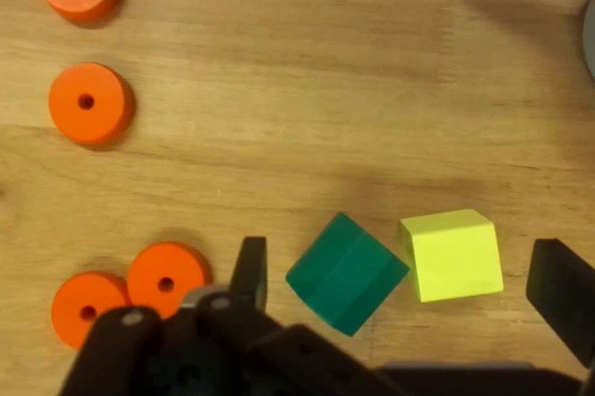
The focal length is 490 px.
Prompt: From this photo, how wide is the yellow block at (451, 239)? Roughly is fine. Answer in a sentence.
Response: Measured across, the yellow block at (451, 239) comes to 34mm.

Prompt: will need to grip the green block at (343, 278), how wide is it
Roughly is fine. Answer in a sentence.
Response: From the image, the width of the green block at (343, 278) is estimated at 36mm.

